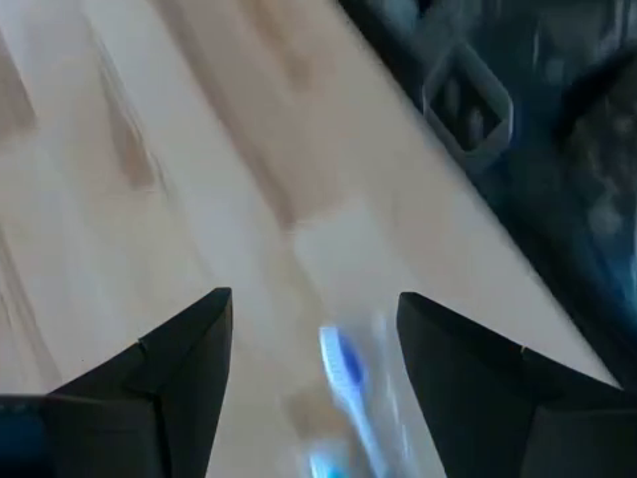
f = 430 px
the move, not forward, that aims the claw at the toothbrush at <341, 359>? Use a full sentence. Lining the jaws up with the toothbrush at <341, 359> requires a translation of 1.9 centimetres to the right and 6.3 centimetres down.
Is the toothbrush at <341, 359> beyond where the jaws end up after a 20 centimetres advance along their pointing direction? Yes or no? No
